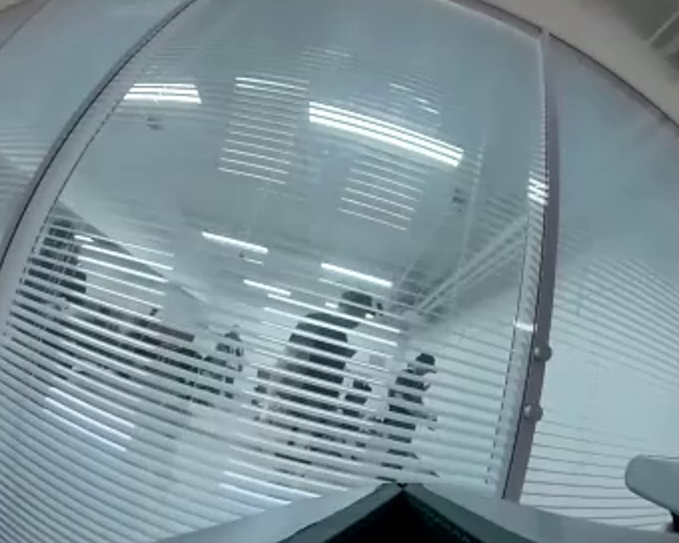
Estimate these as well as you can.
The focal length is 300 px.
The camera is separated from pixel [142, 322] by 45.4 centimeters.
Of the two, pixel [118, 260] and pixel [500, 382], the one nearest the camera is pixel [500, 382].
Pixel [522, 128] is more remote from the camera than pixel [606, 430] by 23.3 centimeters.
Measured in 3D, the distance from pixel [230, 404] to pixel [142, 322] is 20.0 centimeters.
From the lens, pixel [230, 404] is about 40.6 centimeters away.
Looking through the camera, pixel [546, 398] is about 42.1 centimeters away.
